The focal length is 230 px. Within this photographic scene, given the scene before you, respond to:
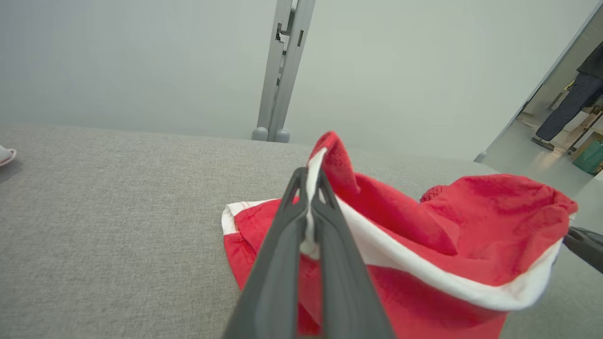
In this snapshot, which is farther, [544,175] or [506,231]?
[544,175]

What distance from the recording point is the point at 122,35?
43.1 centimetres

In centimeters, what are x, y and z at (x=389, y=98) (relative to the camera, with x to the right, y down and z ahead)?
(26.9, -19.9, 70.1)

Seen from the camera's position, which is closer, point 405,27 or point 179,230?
point 179,230

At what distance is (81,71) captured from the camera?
0.45m

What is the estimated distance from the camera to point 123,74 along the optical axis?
471mm

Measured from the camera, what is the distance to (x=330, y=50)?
22.24 inches

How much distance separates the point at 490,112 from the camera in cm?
87.1

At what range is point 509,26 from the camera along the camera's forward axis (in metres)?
0.66

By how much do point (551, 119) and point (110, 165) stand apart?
150.14 inches

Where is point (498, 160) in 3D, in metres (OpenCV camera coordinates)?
(1.682, -0.022, 1.924)

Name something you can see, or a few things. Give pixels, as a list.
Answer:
- doorway (538, 121)

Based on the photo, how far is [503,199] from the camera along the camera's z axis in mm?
214

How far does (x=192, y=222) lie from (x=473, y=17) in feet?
2.76

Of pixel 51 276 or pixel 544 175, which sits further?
pixel 544 175

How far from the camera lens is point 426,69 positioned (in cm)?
67.5

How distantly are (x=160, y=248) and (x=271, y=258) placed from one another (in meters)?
0.15

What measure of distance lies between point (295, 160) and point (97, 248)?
22.5 cm
